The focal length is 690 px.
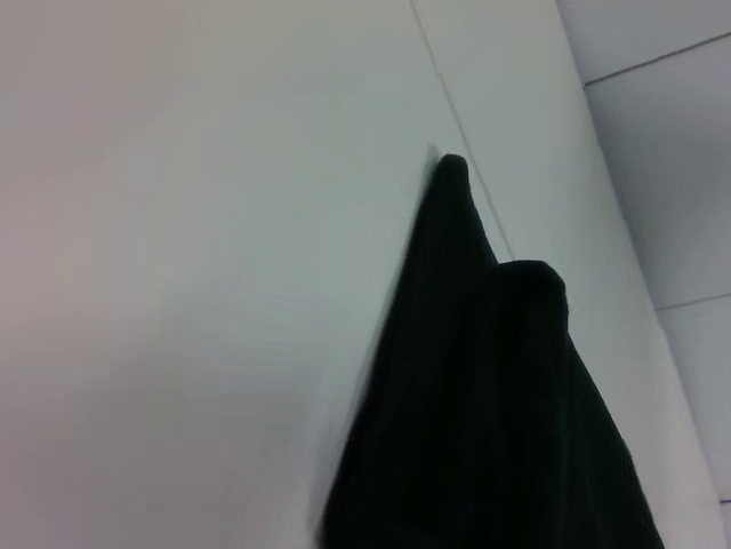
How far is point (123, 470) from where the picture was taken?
0.13m

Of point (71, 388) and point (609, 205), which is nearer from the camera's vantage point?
point (71, 388)

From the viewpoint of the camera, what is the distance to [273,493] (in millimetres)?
164

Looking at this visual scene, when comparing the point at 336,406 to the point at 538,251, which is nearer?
the point at 336,406

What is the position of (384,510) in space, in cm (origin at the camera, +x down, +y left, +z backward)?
(6.7, -0.8, -20.1)

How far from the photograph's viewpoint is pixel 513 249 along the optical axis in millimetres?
409

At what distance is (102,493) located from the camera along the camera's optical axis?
12.3 cm

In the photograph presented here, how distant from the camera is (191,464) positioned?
143mm

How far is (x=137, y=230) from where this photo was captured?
0.14 meters

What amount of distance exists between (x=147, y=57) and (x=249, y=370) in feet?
0.25

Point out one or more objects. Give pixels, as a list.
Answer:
- shirt [491,412]

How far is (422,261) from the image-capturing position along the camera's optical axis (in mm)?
274

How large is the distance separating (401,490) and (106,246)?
122mm

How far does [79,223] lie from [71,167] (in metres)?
0.01

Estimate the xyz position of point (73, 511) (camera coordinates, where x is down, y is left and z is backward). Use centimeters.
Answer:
(3.9, 4.7, -11.8)

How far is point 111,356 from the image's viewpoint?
0.13m

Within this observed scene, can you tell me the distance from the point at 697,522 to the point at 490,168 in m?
0.65

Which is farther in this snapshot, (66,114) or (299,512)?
(299,512)
